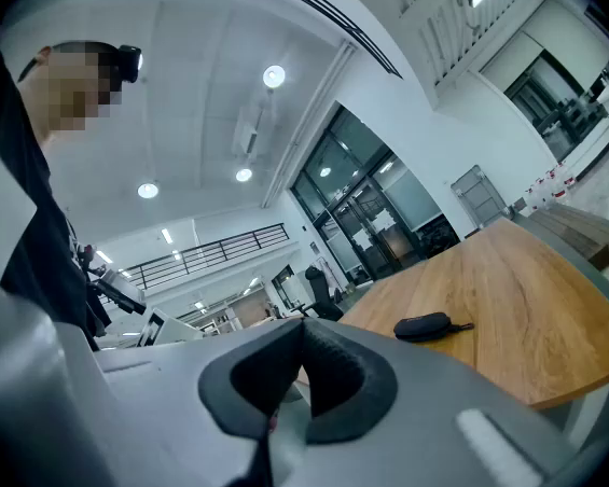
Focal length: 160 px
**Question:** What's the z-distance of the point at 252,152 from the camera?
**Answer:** 13.2 feet

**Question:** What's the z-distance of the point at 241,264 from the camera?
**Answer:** 15.1 feet

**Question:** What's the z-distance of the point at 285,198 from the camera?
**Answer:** 18.0 feet

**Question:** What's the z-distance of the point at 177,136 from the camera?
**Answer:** 8.4 feet

